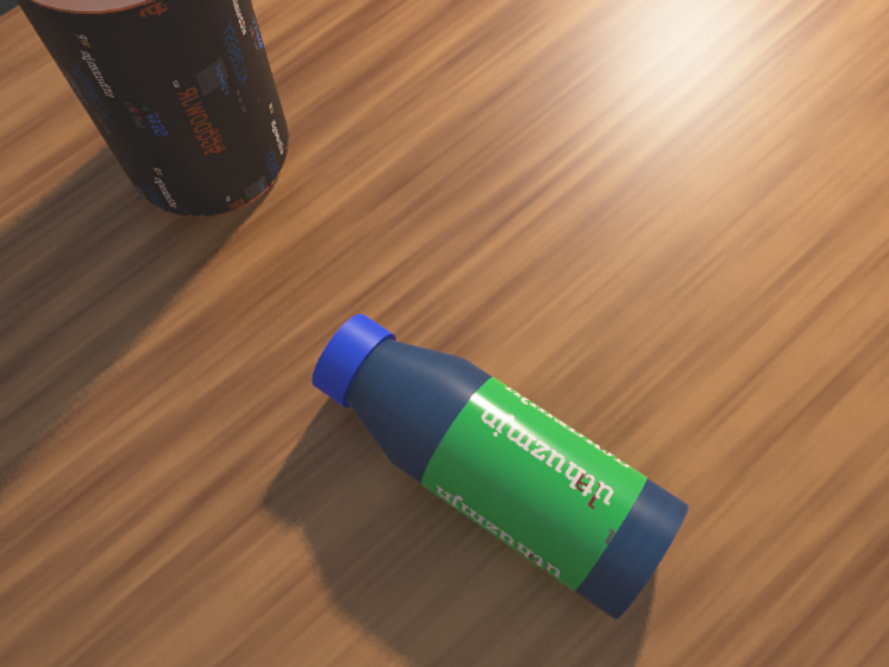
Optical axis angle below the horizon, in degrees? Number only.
68

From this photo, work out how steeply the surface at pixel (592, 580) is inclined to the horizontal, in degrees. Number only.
57

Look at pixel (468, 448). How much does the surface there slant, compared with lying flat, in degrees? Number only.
20

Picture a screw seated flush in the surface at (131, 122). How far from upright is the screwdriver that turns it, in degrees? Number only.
90

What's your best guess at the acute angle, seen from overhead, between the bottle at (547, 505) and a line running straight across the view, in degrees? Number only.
35

